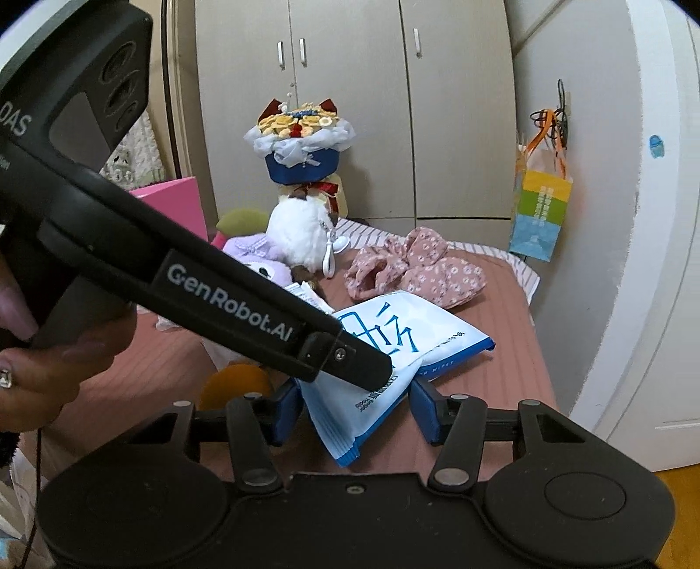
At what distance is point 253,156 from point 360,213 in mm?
416

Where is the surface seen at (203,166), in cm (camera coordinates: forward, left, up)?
(118.5, 63.7, 60.7)

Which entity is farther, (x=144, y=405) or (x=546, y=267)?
(x=546, y=267)

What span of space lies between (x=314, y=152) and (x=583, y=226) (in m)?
0.636

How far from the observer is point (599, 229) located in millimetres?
461

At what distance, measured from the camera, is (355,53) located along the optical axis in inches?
30.64

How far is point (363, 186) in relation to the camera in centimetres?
100.8

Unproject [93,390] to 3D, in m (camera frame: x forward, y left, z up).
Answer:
(0.189, 0.203, -0.063)

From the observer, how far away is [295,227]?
30.1 centimetres

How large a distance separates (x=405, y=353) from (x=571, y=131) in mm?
714

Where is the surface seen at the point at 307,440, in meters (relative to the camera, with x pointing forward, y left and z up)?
(0.158, 0.024, -0.068)

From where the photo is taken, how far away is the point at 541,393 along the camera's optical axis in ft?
0.584

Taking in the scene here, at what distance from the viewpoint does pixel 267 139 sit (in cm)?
70.1

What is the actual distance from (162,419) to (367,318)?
11.5cm

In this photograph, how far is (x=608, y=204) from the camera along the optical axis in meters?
0.419

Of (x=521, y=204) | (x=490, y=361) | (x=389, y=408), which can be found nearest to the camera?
(x=389, y=408)

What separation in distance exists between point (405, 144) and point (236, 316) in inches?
40.01

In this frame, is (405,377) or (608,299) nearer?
(405,377)

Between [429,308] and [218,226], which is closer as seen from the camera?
[429,308]

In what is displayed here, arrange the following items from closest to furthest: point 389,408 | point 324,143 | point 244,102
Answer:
point 389,408
point 324,143
point 244,102

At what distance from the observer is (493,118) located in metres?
0.838

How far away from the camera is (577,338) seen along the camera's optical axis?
0.568 m

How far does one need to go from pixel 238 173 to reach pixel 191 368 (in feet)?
3.243
